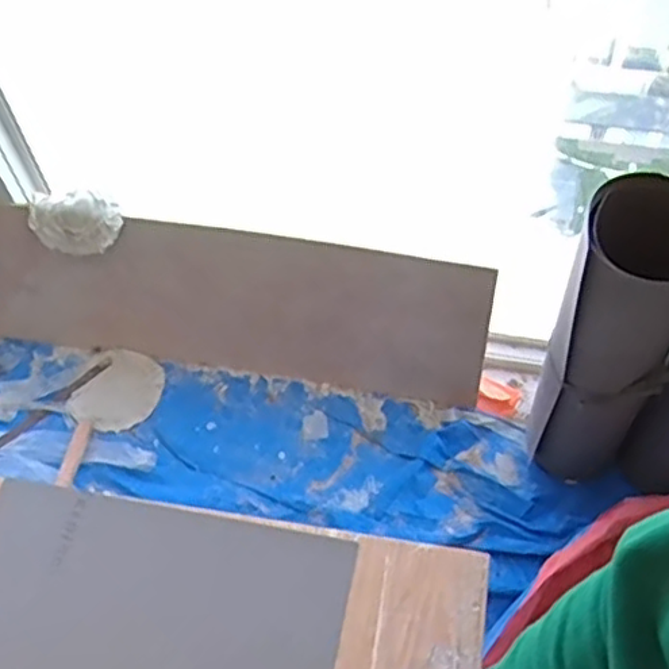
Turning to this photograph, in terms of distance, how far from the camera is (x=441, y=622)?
2.538ft

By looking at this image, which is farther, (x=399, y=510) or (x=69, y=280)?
(x=69, y=280)

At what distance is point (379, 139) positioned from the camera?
1795mm

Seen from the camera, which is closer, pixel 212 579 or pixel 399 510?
pixel 212 579

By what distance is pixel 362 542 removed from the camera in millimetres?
833

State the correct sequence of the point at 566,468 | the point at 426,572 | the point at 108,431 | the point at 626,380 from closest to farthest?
the point at 426,572
the point at 626,380
the point at 566,468
the point at 108,431

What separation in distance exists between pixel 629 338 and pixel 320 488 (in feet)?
2.267

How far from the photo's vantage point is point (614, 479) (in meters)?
1.516

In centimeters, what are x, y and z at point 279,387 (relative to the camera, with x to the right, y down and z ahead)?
(-12.1, 11.5, 172.4)

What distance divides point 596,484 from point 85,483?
3.317 ft

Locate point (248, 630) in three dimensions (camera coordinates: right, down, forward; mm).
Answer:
(-93, 320, 858)

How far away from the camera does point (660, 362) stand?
114.4cm

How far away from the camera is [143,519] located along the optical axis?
87.0 centimetres

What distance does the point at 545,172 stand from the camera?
1.408 metres

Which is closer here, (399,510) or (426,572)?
(426,572)

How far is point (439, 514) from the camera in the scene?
1.514 meters

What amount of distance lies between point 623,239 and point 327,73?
3.131 ft

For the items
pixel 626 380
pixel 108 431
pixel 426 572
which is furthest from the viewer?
pixel 108 431

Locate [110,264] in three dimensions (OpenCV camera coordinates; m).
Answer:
(-0.461, -0.145, 1.627)

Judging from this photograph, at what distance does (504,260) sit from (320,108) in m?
0.587

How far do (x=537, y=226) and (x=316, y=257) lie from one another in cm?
42.8

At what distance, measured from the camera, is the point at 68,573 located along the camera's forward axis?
0.850 m

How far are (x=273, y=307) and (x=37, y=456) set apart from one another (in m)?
0.582
